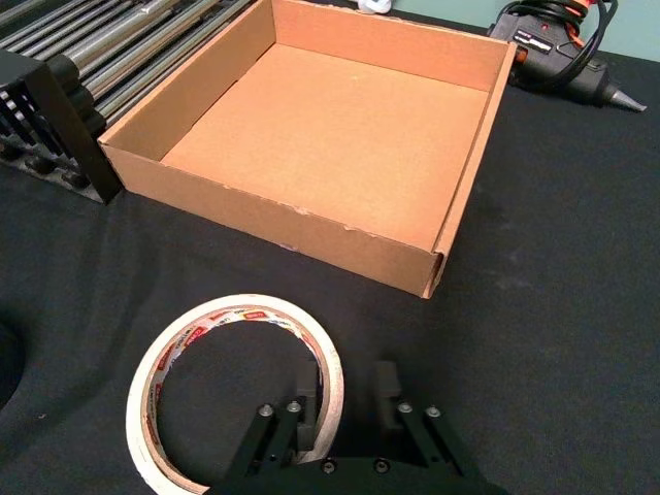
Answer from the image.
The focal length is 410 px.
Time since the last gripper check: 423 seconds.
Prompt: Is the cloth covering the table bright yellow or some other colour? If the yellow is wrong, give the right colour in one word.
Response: Black

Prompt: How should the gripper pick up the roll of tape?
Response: Close the fingers on either side of the ring's wall, with one finger inside the hole, and lift gently.

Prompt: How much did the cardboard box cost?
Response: I can't tell what the box cost from the photo.

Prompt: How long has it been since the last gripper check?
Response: It has been 423 seconds since the last gripper check.

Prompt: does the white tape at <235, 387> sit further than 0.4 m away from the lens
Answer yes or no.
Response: no

